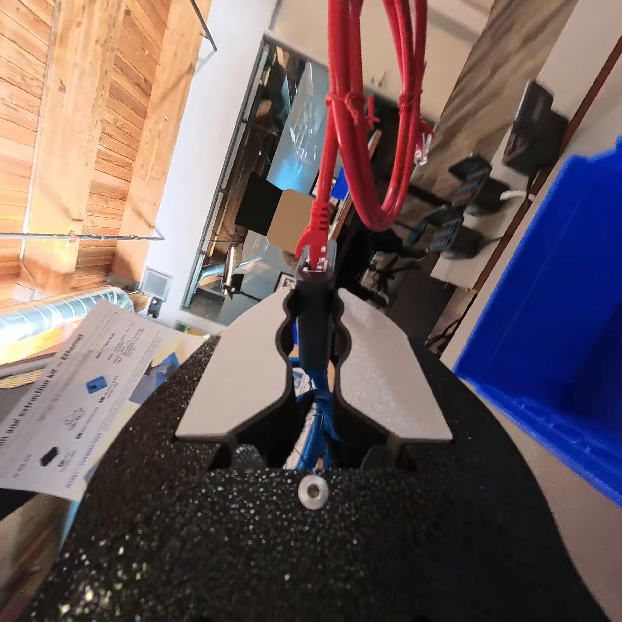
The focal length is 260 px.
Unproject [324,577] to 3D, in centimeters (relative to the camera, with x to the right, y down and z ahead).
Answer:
(0.2, 4.1, 4.0)

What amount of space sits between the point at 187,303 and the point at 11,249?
196.5 centimetres

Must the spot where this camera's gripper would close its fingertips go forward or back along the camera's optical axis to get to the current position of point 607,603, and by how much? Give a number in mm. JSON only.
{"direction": "forward", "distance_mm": 31}

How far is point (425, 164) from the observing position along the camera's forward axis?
10.839 ft

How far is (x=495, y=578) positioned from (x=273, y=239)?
1.647 meters

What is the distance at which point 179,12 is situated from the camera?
2992mm

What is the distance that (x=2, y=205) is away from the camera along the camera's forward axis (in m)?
2.164

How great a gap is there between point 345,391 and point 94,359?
1.709 ft

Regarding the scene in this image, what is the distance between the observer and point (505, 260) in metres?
0.386

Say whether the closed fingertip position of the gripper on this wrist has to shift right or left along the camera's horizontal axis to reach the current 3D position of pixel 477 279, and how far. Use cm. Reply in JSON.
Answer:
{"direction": "right", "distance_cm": 27.2}

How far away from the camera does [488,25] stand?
3061 mm

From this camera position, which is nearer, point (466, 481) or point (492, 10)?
point (466, 481)

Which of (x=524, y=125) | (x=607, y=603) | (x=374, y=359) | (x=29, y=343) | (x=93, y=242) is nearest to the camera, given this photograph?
(x=374, y=359)

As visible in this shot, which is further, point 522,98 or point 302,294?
point 522,98

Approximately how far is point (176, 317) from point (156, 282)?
0.580m

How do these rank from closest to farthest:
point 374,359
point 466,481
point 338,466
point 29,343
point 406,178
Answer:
point 466,481 < point 374,359 < point 338,466 < point 406,178 < point 29,343

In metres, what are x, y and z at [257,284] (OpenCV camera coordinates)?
(-0.820, -0.406, 3.965)

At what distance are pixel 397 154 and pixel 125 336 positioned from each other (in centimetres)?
51.6

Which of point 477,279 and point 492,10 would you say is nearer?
point 477,279

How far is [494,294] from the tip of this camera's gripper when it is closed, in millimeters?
191

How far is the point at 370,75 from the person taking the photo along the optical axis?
3.307 meters

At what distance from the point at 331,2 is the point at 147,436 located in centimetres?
13.9

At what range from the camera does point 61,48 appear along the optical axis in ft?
6.768

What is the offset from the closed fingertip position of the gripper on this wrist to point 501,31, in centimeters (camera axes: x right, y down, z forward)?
(190.1, -278.0, 245.8)

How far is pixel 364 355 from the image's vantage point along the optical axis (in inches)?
3.42

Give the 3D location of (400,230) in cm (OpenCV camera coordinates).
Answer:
(109.5, -98.5, 318.0)

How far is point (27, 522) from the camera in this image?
380.5cm
